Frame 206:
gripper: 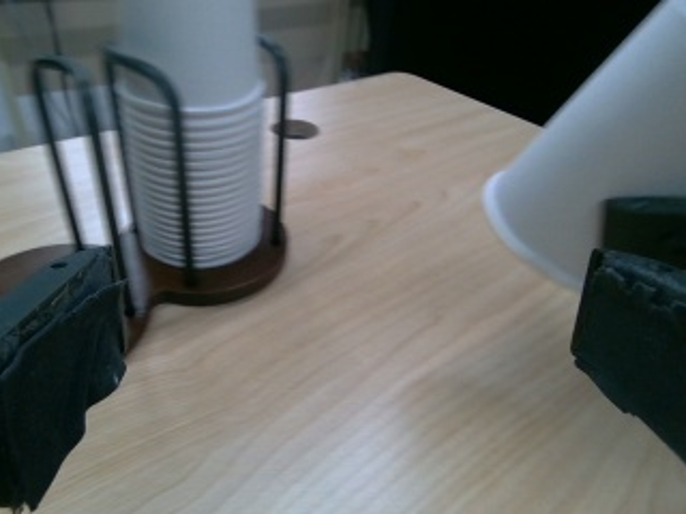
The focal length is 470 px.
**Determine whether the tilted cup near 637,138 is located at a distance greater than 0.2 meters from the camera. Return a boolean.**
False

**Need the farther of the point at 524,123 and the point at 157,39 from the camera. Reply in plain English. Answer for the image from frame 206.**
Between the point at 157,39 and the point at 524,123, the one that lies farther from the camera is the point at 524,123.

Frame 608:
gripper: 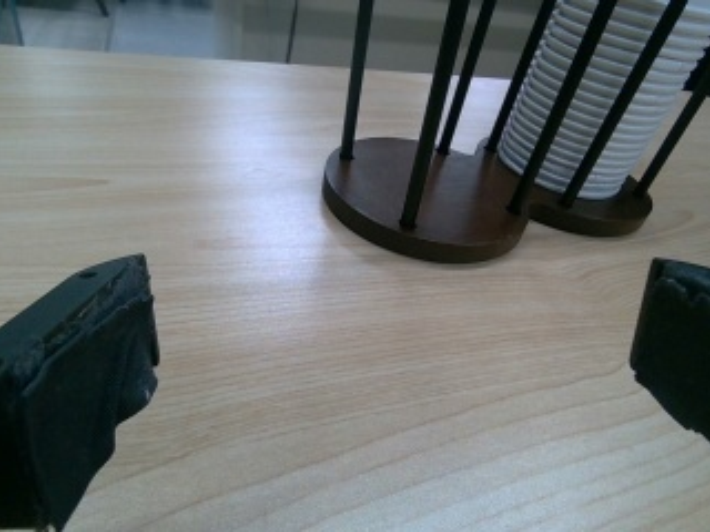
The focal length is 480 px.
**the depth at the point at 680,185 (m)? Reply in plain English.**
In this image, the depth of the point at 680,185 is roughly 0.351 meters.

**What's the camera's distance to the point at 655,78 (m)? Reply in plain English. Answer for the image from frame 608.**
The depth of the point at 655,78 is 0.231 meters.

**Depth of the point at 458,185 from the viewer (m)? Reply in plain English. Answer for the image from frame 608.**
The distance between the lens and the point at 458,185 is 0.259 meters.

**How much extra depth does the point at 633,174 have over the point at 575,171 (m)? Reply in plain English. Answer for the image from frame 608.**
Compared with the point at 575,171, the point at 633,174 is farther from the lens by 0.088 meters.

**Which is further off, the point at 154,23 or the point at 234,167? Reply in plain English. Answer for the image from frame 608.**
Measured from the camera, the farther of the point at 154,23 and the point at 234,167 is the point at 154,23.

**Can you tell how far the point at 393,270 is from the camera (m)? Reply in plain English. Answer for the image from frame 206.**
The camera sees the point at 393,270 at a depth of 0.311 meters.

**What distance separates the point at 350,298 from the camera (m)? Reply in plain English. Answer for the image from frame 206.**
The depth of the point at 350,298 is 0.285 meters.

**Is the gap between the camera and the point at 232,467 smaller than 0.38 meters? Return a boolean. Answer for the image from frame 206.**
True

